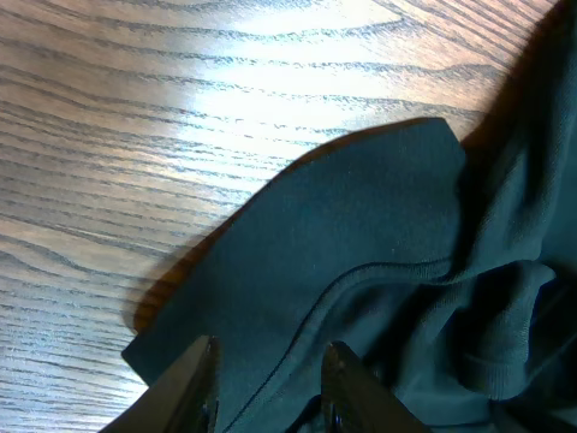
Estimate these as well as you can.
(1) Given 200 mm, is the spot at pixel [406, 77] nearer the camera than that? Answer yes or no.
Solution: yes
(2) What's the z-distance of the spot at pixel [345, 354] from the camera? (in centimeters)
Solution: 8.2 cm
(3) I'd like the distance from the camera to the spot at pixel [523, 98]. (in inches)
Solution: 7.2 in
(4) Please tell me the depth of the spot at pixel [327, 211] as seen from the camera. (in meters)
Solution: 0.164 m
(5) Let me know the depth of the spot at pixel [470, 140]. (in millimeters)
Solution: 185 mm
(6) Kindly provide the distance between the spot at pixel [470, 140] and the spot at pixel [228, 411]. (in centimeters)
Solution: 16.3 cm
